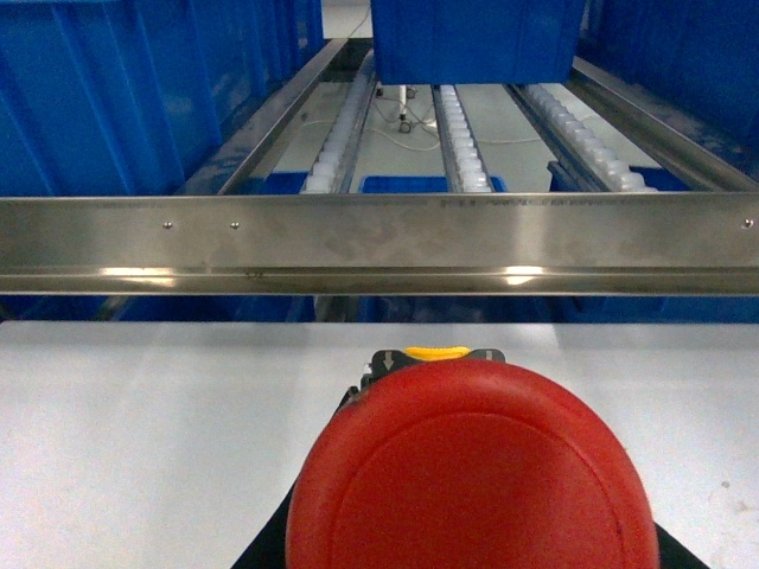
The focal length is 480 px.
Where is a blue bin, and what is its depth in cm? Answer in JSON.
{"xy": [435, 42], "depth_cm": 75.4}
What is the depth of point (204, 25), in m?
0.451
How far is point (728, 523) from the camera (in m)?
0.364
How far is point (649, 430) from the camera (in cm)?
42.0
